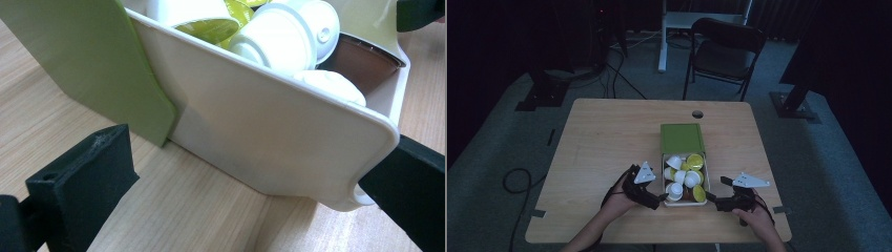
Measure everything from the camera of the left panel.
Not the pixel distance, the real one: how far is the white tray at (272, 136) from point (149, 194) in centimetres? Roughly is fine. -> 12 cm.
Give an estimate of the distance between point (384, 138) and point (203, 66). Report lengths in centimetres. Roughly is fine. -> 6 cm.
Give the depth of the white tray at (272, 136) relative to the camera. Report lengths in centimetres. Roughly is fine. -> 9 cm.
Estimate depth: point (175, 184). Report lengths in centimetres. Roughly is fine. -> 17 cm.
What's the distance from my viewpoint to point (149, 194) in centimetres? Roughly is fine. -> 17 cm.
Compute the depth of point (384, 138) in camera coordinates. Report lengths in centimetres. Roughly is fine. -> 6 cm.
Depth check: is point (74, 211) in front of point (283, 225) from the camera's point of view? (yes/no) -> Yes.
What's the camera's distance to point (428, 136) in centimetres? Roughly is fine. -> 19 cm.
